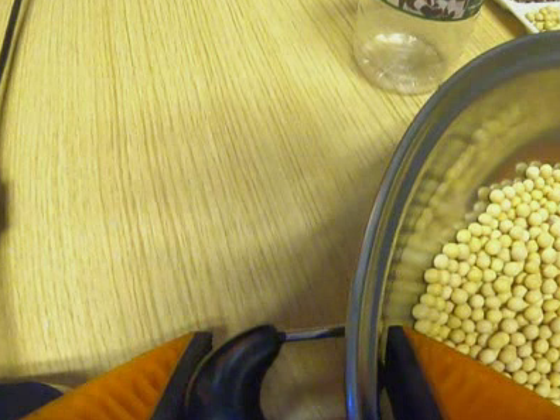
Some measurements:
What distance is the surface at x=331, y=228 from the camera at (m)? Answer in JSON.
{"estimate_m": 0.201}
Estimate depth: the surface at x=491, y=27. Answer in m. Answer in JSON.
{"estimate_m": 0.256}
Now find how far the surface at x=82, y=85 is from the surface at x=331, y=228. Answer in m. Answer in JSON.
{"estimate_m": 0.171}
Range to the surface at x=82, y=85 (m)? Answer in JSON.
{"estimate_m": 0.237}
